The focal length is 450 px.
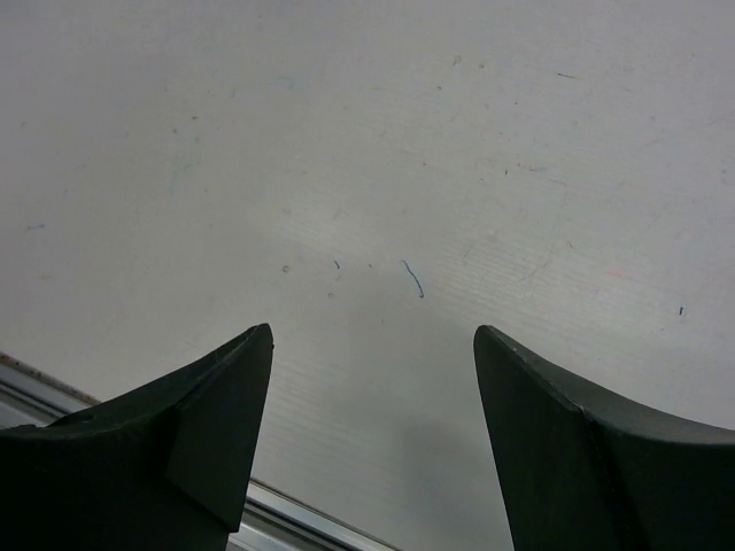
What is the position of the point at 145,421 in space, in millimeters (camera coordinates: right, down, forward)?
(-37, 22, 72)

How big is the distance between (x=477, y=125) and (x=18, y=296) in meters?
0.31

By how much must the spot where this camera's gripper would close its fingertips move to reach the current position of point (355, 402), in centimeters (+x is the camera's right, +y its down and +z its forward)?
(-1.0, 4.7, 9.5)

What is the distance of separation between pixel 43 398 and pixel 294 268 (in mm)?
182

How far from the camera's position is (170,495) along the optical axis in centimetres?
7.7

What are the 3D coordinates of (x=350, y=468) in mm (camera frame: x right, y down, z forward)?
(-14, 99, 239)

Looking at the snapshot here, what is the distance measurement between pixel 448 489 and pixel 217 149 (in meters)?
0.24

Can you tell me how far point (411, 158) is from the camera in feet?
0.86

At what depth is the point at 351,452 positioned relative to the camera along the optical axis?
241 millimetres

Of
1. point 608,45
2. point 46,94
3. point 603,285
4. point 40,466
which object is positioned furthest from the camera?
point 46,94

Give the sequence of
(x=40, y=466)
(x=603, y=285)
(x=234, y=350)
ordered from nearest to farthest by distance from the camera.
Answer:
(x=40, y=466) → (x=234, y=350) → (x=603, y=285)

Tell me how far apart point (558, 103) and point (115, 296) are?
0.29 m

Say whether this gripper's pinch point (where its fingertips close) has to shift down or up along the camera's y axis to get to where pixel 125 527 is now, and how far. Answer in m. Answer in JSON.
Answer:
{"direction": "down", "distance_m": 0.019}

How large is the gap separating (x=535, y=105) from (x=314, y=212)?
0.14 metres

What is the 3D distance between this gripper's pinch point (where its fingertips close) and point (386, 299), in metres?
0.10

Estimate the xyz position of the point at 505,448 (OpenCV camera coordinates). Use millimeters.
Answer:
(33, 43, 116)

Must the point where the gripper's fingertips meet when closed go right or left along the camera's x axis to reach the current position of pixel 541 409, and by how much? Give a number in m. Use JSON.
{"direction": "right", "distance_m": 0.035}

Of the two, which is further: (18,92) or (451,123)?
(18,92)

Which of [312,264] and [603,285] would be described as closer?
[603,285]

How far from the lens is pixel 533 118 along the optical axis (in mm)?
252

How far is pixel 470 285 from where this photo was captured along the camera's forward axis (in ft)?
0.80

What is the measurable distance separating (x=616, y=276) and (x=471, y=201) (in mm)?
84

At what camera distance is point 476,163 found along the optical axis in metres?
0.25

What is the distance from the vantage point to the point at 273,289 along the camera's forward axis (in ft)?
0.86

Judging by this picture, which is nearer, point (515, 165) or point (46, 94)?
point (515, 165)

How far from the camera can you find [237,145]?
11.19 inches

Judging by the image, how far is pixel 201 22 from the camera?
30.5 centimetres
